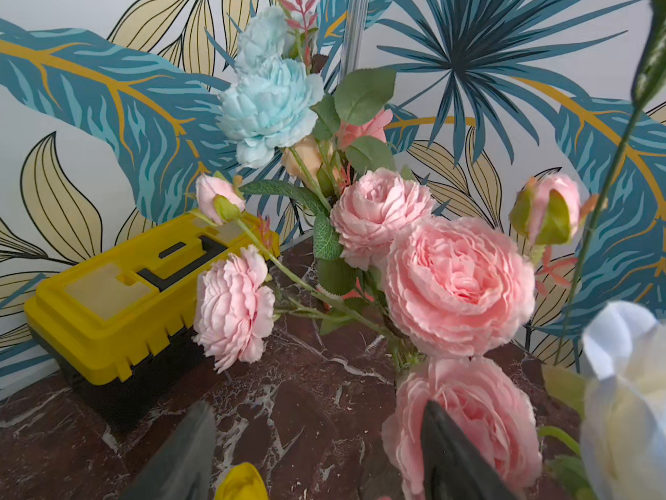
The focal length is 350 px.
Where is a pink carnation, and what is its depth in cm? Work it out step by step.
Pixel: (235, 315)
Opposite edges: (194, 321), (274, 297)
Apparent size = sqrt((274 - 194)**2 + (321 - 297)**2) = 84 px
Real size ~ 5.2 cm
Distance from the camera = focal length * real size / apparent size = 350 * 5.2 / 84 = 21.7 cm
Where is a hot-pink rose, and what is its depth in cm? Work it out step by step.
Pixel: (457, 278)
Opposite edges: (459, 218), (459, 355)
Apparent size = 355 - 218 = 137 px
Real size ~ 6.5 cm
Distance from the camera = focal length * real size / apparent size = 350 * 6.5 / 137 = 16.6 cm
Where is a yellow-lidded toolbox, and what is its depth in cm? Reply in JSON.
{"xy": [111, 313], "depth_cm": 43.2}
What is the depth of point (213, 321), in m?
0.208
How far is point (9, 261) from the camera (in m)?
0.486
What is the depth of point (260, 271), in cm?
22.2
